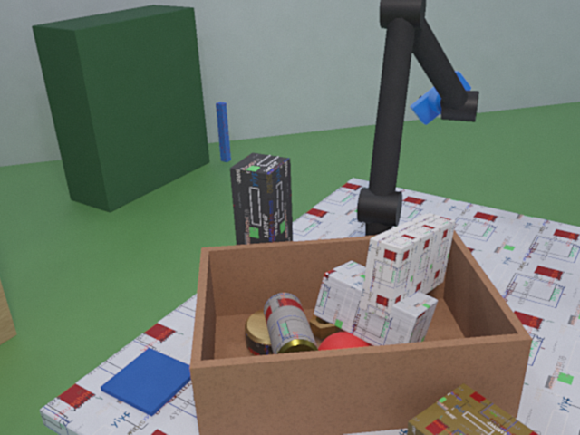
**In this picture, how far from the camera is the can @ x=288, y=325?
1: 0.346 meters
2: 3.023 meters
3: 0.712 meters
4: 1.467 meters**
3

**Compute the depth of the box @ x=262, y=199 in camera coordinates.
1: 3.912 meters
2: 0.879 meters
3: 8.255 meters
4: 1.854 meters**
2

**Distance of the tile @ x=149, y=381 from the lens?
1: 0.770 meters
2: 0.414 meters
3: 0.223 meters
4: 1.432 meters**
1

